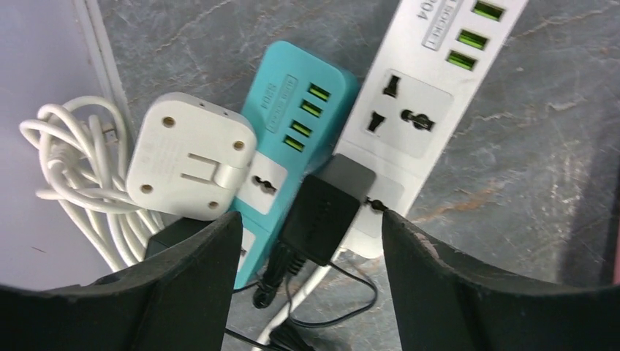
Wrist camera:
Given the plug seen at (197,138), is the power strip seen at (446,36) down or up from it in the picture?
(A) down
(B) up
B
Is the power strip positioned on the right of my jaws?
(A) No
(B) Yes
B
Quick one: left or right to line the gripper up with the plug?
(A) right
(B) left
B
